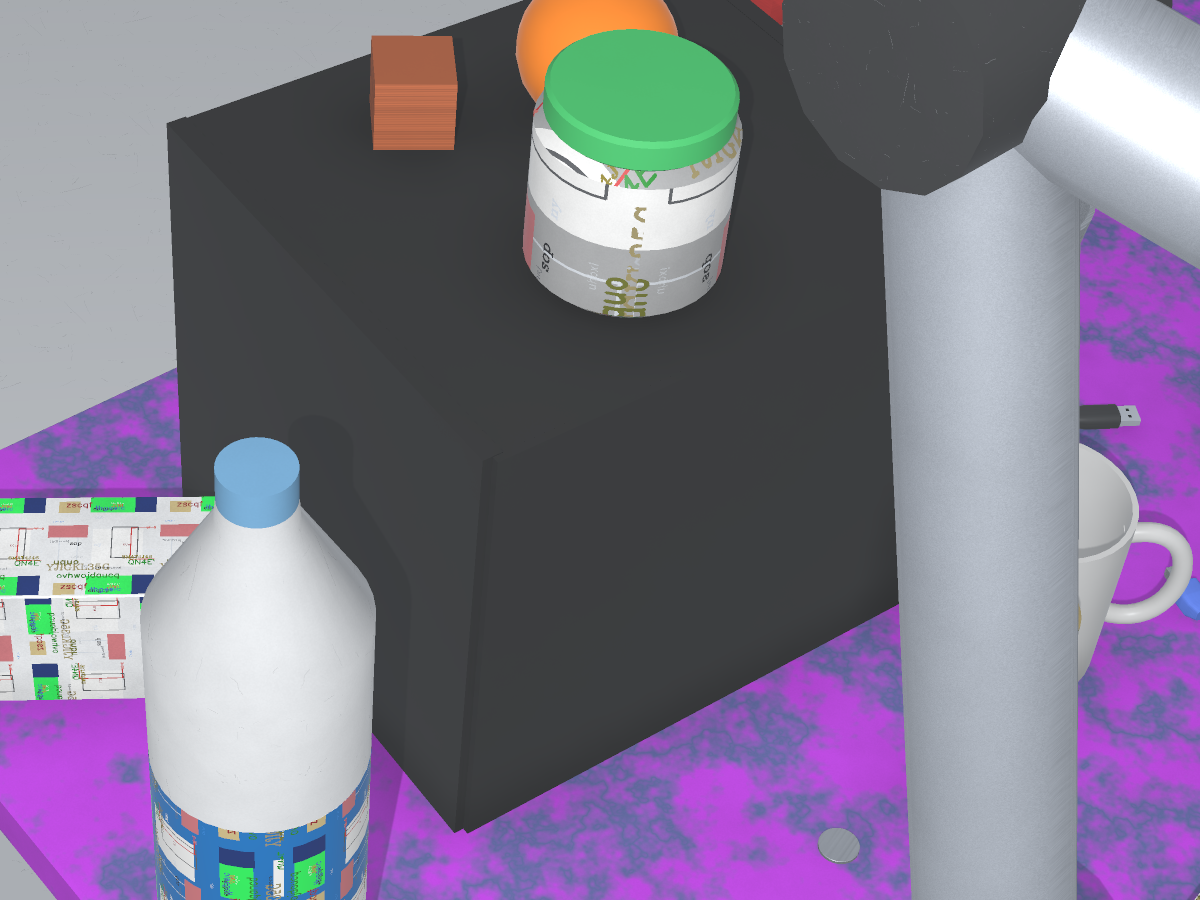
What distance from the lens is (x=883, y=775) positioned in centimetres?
121.8

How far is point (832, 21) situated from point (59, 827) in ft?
2.095

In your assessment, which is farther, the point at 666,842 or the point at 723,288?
the point at 666,842

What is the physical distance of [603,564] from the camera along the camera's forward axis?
3.601 feet

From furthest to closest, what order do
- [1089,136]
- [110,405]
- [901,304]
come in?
1. [110,405]
2. [901,304]
3. [1089,136]

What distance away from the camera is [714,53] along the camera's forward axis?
120.9cm

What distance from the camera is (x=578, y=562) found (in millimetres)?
1084

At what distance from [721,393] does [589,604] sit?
11.5 cm

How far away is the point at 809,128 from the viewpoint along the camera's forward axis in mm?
1173

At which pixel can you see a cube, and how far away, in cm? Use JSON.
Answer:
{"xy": [413, 92], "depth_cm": 111.4}

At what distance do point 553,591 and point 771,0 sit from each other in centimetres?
217.1

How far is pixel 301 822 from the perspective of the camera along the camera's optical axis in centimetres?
97.6

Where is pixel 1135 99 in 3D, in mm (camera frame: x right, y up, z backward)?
(140, 92, -661)

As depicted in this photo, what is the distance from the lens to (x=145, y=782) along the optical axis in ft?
3.863

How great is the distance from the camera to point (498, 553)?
1.042 m

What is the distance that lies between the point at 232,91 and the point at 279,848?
213.0cm

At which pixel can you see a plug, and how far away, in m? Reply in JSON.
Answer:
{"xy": [1107, 416], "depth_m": 1.399}

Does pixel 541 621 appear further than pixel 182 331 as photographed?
No

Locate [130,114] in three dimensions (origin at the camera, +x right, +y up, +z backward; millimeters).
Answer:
(-549, 393, -2961)
